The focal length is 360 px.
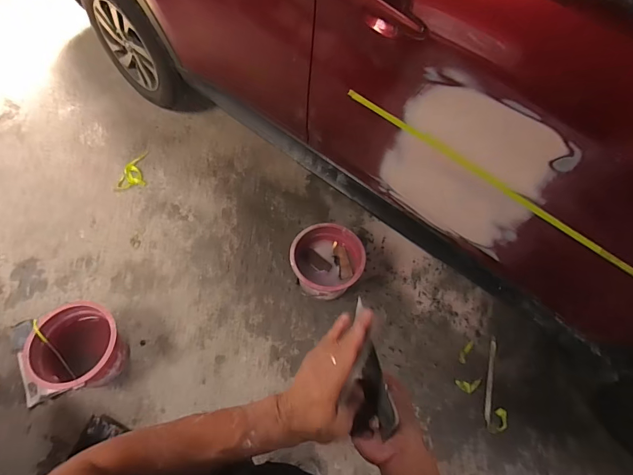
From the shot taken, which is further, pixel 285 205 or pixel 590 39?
pixel 285 205

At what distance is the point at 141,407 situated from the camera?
1232 mm

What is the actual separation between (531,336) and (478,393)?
0.282 meters

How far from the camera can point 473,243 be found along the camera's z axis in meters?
1.103

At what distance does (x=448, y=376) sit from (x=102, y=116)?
2.030 meters

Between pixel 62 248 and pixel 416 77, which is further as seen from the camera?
pixel 62 248

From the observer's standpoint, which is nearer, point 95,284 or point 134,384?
point 134,384

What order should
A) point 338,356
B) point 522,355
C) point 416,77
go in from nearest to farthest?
point 338,356, point 416,77, point 522,355

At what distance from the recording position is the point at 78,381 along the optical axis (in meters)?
1.055

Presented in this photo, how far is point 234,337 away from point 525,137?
3.685 feet

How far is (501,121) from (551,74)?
68.8 centimetres

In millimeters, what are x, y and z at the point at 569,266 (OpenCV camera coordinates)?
(727, 82, 1082)

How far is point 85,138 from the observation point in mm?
1779

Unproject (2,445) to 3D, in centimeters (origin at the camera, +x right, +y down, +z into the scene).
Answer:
(-98.5, 65.2, 109.9)

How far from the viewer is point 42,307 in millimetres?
1376

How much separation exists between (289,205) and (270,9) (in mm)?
1561

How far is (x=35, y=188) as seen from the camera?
1.619 meters

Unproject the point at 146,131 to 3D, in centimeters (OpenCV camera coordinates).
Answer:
(-87.9, -54.5, 183.6)

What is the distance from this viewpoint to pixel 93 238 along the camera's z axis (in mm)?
1529

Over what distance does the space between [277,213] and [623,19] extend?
1.291 m

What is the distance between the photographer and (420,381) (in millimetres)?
1350

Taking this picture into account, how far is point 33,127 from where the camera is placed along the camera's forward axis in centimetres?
179.3

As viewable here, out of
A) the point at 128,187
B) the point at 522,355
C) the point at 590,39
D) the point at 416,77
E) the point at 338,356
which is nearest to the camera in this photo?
the point at 338,356
